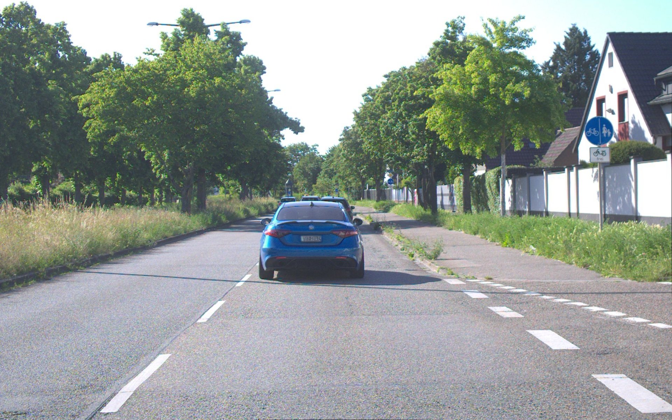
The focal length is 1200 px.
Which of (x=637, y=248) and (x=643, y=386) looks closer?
(x=643, y=386)

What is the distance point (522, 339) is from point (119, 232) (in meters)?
20.7

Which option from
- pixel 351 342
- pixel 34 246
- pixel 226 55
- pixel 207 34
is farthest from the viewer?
pixel 207 34

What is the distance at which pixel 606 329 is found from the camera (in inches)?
495

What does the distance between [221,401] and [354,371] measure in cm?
163

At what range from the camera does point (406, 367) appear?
10086mm

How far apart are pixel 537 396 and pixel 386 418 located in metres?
1.34

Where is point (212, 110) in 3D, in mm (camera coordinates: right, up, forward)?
(-6098, 4786, 60328)

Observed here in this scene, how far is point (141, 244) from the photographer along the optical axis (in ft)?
109

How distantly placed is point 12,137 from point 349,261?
187 ft

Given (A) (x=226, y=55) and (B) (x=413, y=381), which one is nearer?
(B) (x=413, y=381)

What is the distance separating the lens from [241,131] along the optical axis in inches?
2360

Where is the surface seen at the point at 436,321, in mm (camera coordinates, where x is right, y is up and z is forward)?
(1200, -1335, 13955)

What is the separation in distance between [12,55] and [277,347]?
212 feet

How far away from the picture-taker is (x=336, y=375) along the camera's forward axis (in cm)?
972

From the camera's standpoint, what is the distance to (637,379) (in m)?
9.20

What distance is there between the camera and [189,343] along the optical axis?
12153mm

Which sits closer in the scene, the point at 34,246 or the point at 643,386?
the point at 643,386

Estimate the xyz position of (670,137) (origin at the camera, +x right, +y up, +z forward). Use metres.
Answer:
(13.33, 2.69, 47.52)

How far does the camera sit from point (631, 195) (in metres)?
35.6

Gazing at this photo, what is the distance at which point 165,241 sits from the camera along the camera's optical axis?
115ft

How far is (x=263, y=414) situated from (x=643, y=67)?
147 ft

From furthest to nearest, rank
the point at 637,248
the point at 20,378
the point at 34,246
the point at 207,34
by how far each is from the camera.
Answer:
1. the point at 207,34
2. the point at 34,246
3. the point at 637,248
4. the point at 20,378
